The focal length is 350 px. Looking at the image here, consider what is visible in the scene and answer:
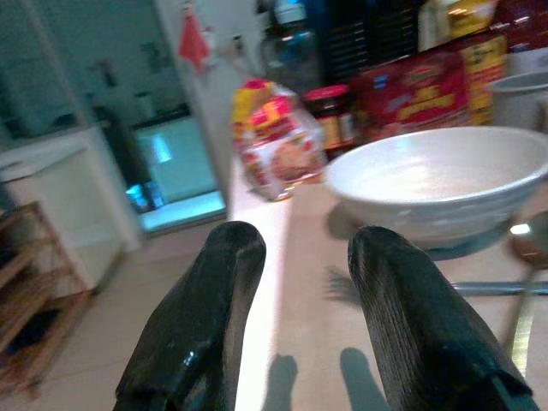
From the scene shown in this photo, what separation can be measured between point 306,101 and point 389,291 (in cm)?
46.4

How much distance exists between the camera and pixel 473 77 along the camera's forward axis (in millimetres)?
447

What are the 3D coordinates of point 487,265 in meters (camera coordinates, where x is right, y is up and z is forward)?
(0.146, -0.042, 0.240)

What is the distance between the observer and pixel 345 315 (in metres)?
0.231

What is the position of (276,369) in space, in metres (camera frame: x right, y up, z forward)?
(0.000, -0.098, 0.205)

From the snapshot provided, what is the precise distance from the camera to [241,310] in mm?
79

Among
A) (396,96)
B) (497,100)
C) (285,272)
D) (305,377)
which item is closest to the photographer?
(305,377)

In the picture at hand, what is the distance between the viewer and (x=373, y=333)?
90mm

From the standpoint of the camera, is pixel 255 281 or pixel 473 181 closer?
pixel 255 281

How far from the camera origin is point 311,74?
1.791ft

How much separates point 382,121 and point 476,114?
0.419ft

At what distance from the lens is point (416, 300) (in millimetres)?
65

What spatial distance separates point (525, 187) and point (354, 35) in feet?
1.651

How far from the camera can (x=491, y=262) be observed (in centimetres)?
24.2

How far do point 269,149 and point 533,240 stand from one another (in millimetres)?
283

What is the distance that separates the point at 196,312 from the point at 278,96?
1.319 feet

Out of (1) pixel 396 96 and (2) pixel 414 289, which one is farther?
(1) pixel 396 96

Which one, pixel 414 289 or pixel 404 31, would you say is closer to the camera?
pixel 414 289

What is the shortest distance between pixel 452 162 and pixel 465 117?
6.49 inches

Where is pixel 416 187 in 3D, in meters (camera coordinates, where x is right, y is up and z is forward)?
(0.132, 0.016, 0.329)

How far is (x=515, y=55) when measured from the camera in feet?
1.455

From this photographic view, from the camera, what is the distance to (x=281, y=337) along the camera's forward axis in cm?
22.6

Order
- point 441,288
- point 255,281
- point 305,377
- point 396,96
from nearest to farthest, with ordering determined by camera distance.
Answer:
1. point 441,288
2. point 255,281
3. point 305,377
4. point 396,96
